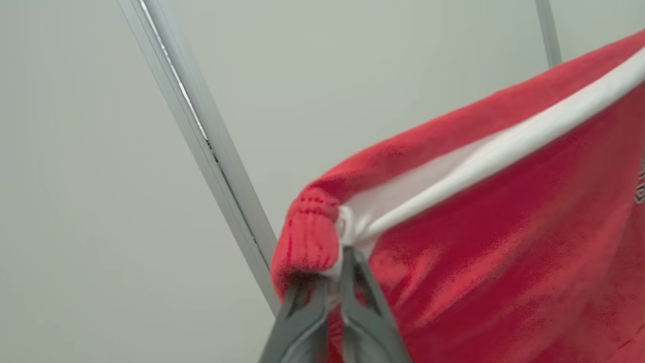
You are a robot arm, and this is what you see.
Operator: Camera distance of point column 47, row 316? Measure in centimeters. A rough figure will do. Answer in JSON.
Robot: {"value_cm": 53}
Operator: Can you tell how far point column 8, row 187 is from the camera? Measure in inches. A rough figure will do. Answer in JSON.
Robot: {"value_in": 21}
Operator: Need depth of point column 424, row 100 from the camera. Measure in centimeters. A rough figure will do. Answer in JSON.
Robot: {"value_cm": 91}
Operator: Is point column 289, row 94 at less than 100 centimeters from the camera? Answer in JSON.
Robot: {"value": true}
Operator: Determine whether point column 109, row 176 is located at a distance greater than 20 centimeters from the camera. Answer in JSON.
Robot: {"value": true}
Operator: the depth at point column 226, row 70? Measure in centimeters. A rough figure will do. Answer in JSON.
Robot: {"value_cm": 68}
